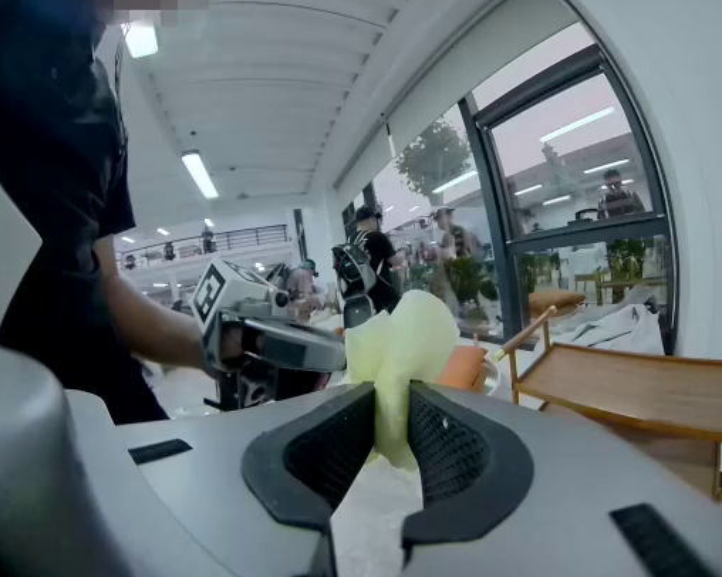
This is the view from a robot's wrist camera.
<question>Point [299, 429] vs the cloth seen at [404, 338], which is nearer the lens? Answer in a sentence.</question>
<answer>Point [299, 429] is in front.</answer>
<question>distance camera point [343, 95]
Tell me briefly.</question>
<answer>Looks like 68.9 inches.</answer>
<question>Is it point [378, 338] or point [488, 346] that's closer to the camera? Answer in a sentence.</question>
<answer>The closer one is point [378, 338].</answer>
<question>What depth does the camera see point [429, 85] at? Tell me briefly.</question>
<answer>Depth: 47.2 inches.</answer>
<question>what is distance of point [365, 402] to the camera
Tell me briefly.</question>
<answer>3.9 inches.</answer>
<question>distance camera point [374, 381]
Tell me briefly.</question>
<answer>4.3 inches or so.</answer>
